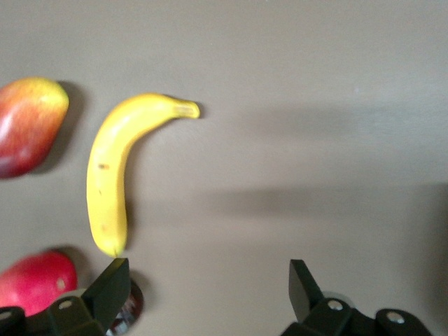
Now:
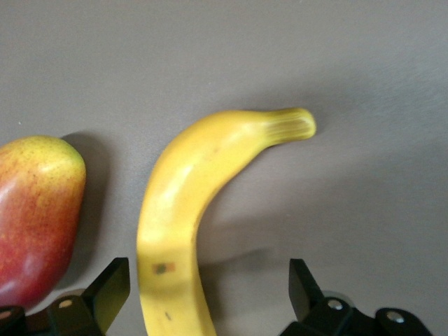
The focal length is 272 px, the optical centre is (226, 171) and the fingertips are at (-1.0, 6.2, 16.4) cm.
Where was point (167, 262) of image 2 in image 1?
[105, 164]
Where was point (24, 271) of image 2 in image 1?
[19, 153]
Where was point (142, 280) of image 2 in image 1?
[89, 171]
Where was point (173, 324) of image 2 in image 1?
[102, 197]
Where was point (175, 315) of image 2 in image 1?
[104, 193]
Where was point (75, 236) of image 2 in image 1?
[53, 143]
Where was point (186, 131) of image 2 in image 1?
[129, 99]
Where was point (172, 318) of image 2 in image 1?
[102, 194]
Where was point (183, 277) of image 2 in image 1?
[112, 173]
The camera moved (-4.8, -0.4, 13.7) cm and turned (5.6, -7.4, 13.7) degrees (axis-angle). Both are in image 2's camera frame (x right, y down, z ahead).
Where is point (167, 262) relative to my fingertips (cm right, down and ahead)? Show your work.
In image 1: (105, 164)
Lens distortion: small
Without the rotation = (105, 164) rotated by (-5.6, 7.4, -13.7) degrees = (149, 214)
Disparity in y = 214 − 262 = -48 px
Pixels from centre = 214 − 171 = 43 px
Depth = (focal length × move down − pixels from centre × move ahead) ÷ disparity = (272 × (-0.4) − 43 × 13.7) ÷ (-48) = (-108.8 − 589.1) ÷ (-48) = -697.9 ÷ (-48) = 14.5 cm
Right of the camera = (x − centre x) × depth ÷ focal length = (167 − 226) × 14.5 ÷ 272 = -3.1 cm
Down from the camera = (y − centre y) × depth ÷ focal length = (262 − 171) × 14.5 ÷ 272 = 4.9 cm
From the fingertips = (right, down, depth) − fingertips = (-3.1, 4.9, 14.5) − (-1.0, 6.2, 16.4) = (-2.1, -1.3, -1.9) cm
Between the fingers? maybe
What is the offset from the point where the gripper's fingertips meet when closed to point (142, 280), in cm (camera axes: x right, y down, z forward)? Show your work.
In image 1: (89, 171)
Lens distortion: small
Without the rotation = (89, 171) rotated by (-5.6, 7.4, -13.7) degrees = (136, 224)
Disparity in y = 224 − 280 = -56 px
Pixels from centre = 224 − 171 = 53 px
Depth = (focal length × move down − pixels from centre × move ahead) ÷ disparity = (272 × (-0.4) − 53 × 13.7) ÷ (-56) = (-108.8 − 726.1) ÷ (-56) = -834.9 ÷ (-56) = 14.9 cm
Right of the camera = (x − centre x) × depth ÷ focal length = (142 − 226) × 14.9 ÷ 272 = -4.6 cm
Down from the camera = (y − centre y) × depth ÷ focal length = (280 − 171) × 14.9 ÷ 272 = 6.0 cm
From the fingertips = (right, down, depth) − fingertips = (-4.6, 6.0, 14.9) − (-1.0, 6.2, 16.4) = (-3.6, -0.2, -1.5) cm
Between the fingers? maybe
